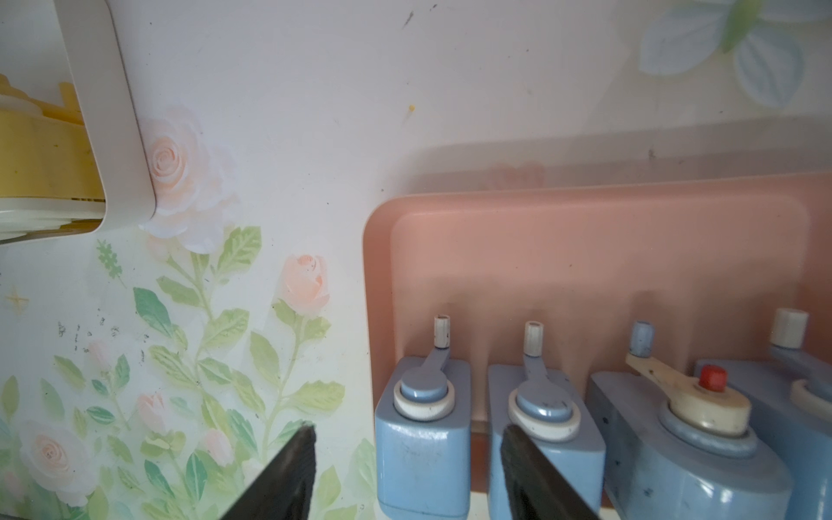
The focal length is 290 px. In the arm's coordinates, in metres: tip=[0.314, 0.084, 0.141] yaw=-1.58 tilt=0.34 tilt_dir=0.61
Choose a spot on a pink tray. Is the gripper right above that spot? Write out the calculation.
Pink tray: at (691, 257)
Where the gripper would land: (442, 317)
Offset right in the picture ≈ 0.153 m
Offset up in the picture ≈ 0.042 m
Picture right, in the arm's axes = (cos(yaw), sin(yaw)) = (cos(-1.58), sin(-1.58)) = (-0.009, -1.000)
Picture up, in the arm's axes = (-sin(yaw), cos(yaw)) = (1.000, -0.009)
Move = offset right · picture right + offset up · picture up = 0.153 · (-0.009, -1.000) + 0.042 · (1.000, -0.009) = (0.041, -0.153) m
Goal = tip + move = (0.314, 0.084) + (0.041, -0.153) = (0.355, -0.069) m
Length of the move = √(0.041² + (-0.153)²) = 0.158 m
Lined up (within 0.02 m)? 0.158 ≥ 0.02, so no
